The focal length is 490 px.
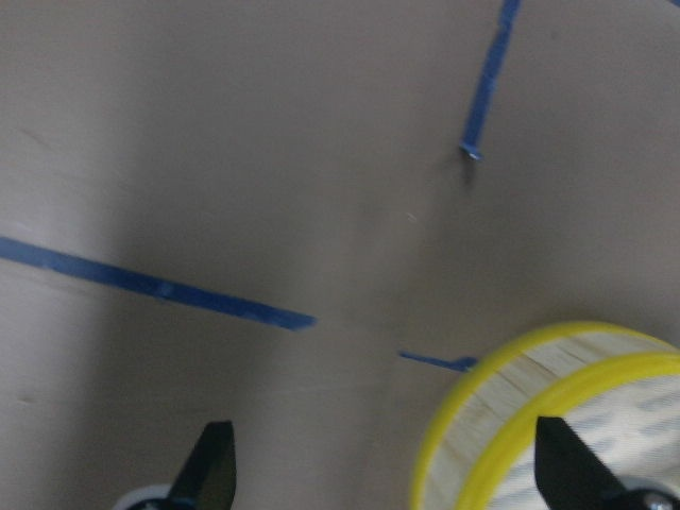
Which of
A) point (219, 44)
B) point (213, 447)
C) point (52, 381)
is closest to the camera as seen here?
point (213, 447)

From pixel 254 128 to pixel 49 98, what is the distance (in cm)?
9.9

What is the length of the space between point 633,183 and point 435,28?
0.135m

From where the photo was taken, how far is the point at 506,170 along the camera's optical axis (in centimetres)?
25.2

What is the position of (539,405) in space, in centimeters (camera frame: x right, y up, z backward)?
(9.9, -7.5, -24.8)

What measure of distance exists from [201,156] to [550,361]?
0.207 m

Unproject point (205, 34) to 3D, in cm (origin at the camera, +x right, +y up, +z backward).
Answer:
(-6.5, 10.5, -23.2)

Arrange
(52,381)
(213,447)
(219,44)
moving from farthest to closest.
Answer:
(52,381) → (219,44) → (213,447)

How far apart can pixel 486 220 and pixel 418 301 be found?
0.055 m

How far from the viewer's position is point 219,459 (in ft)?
0.424

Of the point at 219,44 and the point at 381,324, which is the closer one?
the point at 219,44

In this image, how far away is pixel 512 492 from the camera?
256 millimetres

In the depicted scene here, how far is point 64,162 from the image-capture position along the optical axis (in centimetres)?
24.1

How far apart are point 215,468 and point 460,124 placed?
0.193 metres

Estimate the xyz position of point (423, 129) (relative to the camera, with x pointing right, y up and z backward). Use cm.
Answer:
(4.0, 6.4, -24.5)

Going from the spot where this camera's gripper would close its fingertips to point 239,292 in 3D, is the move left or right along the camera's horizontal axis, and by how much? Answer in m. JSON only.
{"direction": "left", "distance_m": 0.066}

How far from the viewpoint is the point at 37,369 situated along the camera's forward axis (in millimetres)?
254

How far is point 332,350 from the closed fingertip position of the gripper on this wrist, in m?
0.107

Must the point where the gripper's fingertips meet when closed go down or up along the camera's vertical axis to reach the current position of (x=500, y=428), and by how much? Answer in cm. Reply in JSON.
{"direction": "down", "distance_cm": 3.0}

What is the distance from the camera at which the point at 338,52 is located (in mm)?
236

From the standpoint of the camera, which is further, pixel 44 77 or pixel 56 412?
pixel 56 412

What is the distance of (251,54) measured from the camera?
0.770ft

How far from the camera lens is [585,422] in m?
0.251

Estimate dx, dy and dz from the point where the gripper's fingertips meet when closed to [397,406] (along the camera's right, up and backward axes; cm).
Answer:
(1.8, -2.5, -11.1)

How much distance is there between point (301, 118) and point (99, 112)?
0.097 m

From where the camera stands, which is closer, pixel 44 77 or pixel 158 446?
pixel 44 77

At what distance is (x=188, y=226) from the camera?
9.75 inches
